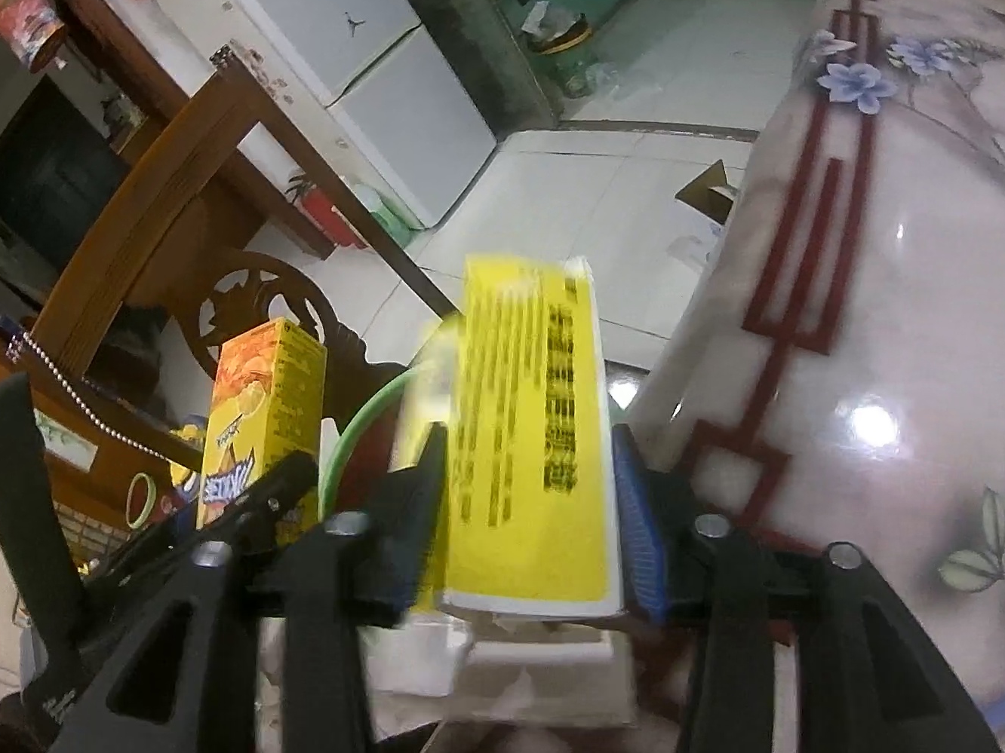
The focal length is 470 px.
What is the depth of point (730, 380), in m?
0.176
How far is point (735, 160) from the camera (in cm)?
121.4
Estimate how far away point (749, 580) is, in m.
0.061
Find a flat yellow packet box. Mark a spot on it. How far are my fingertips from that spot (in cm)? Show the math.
Where the fingertips would meet: pixel (531, 451), depth ≈ 12.9 cm
Flat yellow packet box: pixel (530, 457), depth ≈ 10.2 cm
Ahead = object depth − fingertip depth = 10.2 − 12.9 = -2.7 cm
Right of the fingertips ≈ 0.0 cm
Down from the fingertips ≈ -0.6 cm
Total distance = √(ahead² + right² + down²) = √((-2.7)² + 0.0² + (-0.6)²) = 2.8 cm
